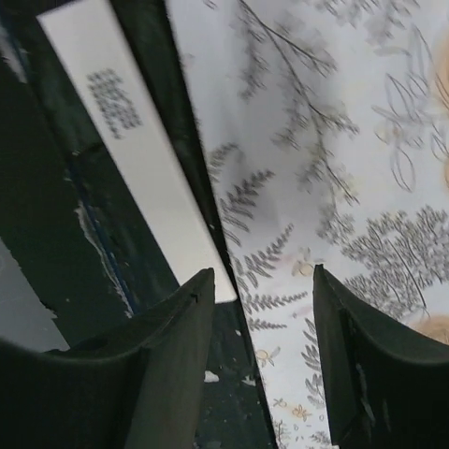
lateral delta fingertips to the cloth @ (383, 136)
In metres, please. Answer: 0.049 m right
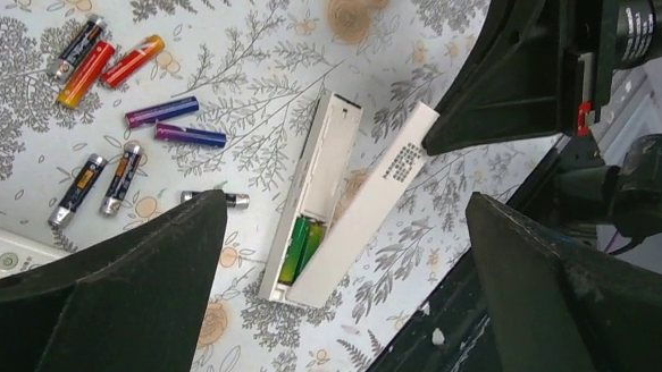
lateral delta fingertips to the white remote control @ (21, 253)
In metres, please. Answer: 0.160 m left
